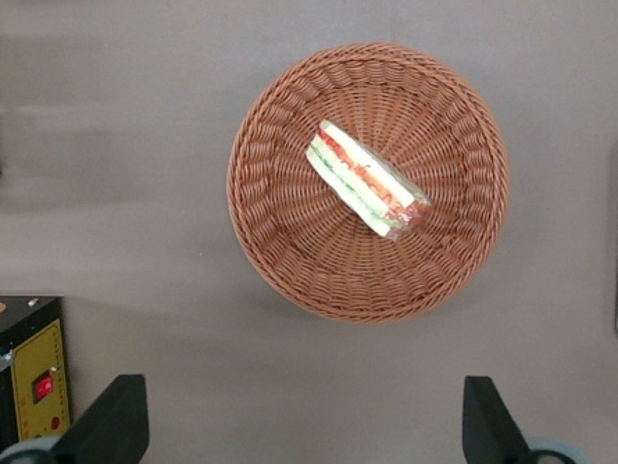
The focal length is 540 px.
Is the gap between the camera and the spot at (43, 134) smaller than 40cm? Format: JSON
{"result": false}
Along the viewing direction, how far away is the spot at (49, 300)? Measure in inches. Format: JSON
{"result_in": 25.4}
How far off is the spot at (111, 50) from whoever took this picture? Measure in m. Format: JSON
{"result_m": 0.601}
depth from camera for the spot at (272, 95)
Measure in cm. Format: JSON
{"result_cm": 54.3}
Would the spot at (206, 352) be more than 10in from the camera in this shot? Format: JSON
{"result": true}
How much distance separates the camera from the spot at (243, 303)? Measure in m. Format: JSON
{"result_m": 0.651}
